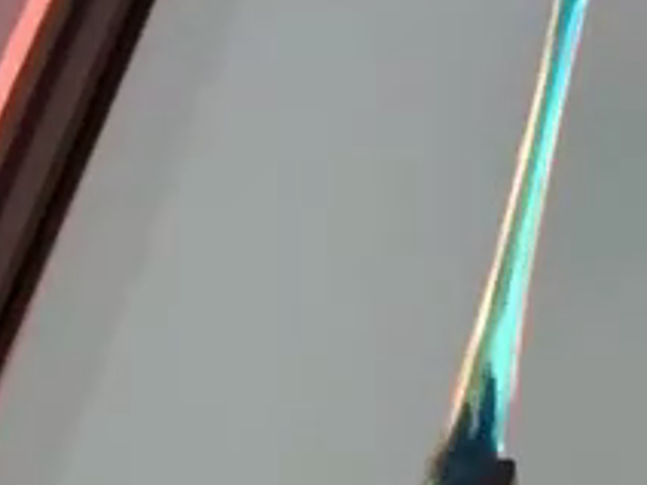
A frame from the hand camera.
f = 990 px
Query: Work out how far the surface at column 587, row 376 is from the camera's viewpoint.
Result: ~30 cm
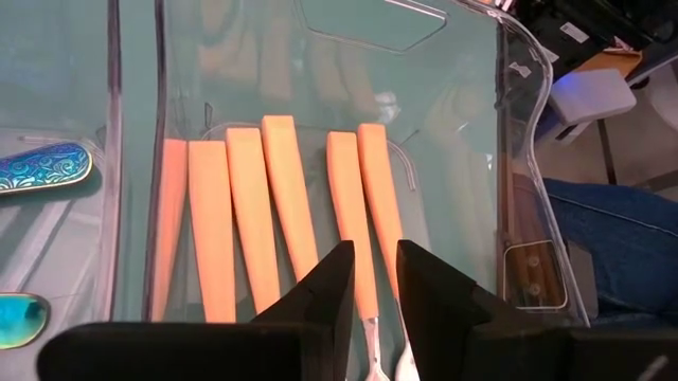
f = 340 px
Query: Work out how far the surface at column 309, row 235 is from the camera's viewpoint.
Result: ~19 cm
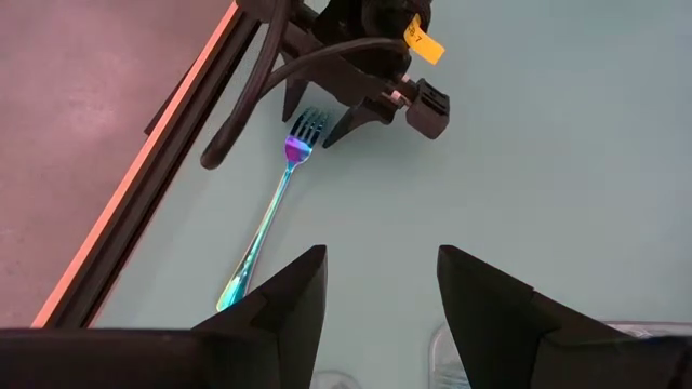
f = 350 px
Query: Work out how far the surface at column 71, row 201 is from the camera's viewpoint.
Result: ~112 cm
